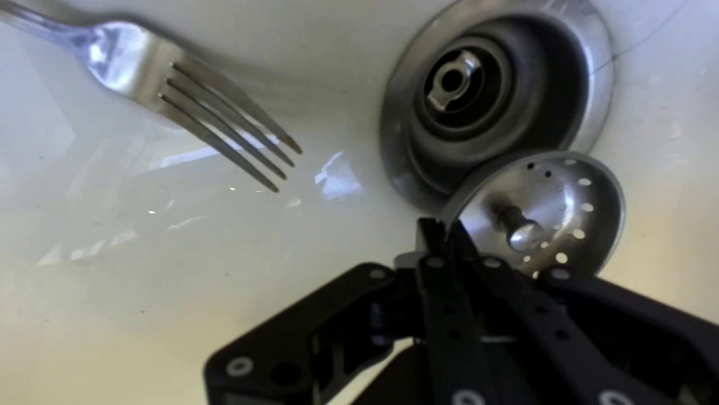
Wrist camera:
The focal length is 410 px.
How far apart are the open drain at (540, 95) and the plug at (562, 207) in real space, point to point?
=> 2 in.
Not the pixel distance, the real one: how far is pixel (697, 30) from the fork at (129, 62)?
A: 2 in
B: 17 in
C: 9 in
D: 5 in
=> C: 9 in
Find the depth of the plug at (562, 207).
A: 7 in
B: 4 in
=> A: 7 in
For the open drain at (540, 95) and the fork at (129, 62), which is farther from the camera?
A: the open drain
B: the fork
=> A: the open drain
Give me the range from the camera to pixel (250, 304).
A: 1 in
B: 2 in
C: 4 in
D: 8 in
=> D: 8 in
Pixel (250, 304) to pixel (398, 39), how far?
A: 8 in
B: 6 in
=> B: 6 in
